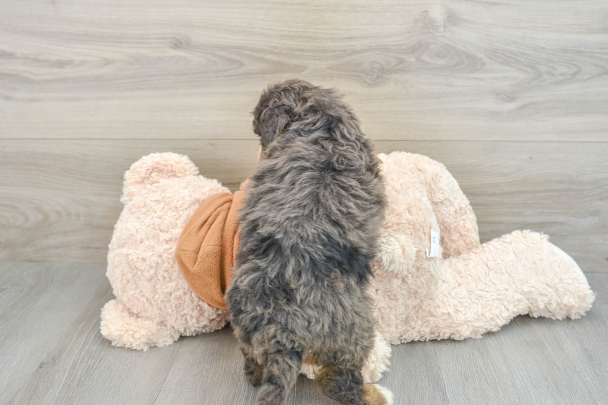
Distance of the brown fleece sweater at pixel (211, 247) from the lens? 70.7 cm
